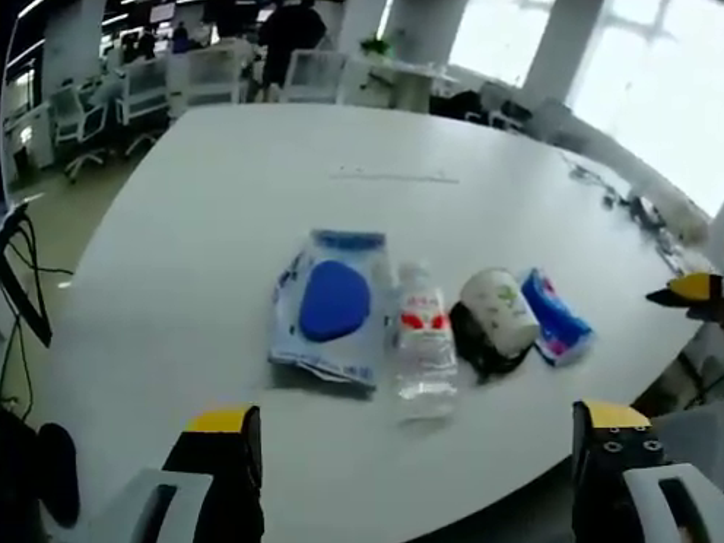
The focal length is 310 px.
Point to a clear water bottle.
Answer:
[422, 343]

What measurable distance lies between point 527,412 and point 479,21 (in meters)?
4.592

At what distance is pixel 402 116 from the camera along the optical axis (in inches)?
40.70

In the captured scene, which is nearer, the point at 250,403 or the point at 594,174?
the point at 250,403

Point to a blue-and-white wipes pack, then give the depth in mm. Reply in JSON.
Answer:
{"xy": [334, 308], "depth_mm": 332}

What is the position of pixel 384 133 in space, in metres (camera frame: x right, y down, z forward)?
(0.055, -0.396, 0.830)

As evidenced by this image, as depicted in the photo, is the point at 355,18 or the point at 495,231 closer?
the point at 495,231

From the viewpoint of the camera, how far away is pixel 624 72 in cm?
143.6

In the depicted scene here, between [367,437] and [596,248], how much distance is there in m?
0.659

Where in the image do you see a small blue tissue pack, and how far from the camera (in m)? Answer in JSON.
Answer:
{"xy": [556, 323], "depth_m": 0.340}

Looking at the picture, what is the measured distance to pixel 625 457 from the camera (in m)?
0.052

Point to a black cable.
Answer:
[18,330]

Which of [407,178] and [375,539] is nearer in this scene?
[375,539]

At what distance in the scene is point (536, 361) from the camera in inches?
12.67

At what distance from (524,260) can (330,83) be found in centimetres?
212.7

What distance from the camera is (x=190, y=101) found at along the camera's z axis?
1.769 m

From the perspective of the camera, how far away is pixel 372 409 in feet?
0.864

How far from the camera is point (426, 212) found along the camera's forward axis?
1.741ft

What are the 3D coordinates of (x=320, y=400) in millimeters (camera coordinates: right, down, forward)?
(-40, 116, 263)

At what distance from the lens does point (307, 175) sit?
0.566 metres

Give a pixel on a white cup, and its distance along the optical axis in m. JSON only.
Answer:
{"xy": [499, 314], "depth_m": 0.287}

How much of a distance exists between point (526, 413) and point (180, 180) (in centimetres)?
66.4
